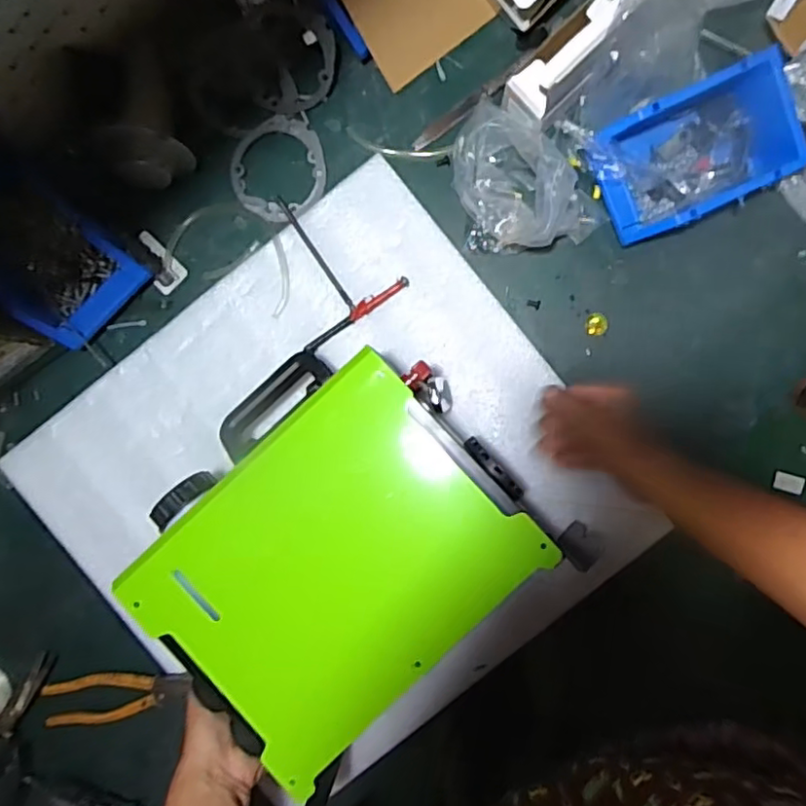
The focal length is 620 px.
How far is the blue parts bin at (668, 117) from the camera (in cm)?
61.9
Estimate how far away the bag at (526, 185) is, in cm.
62.1
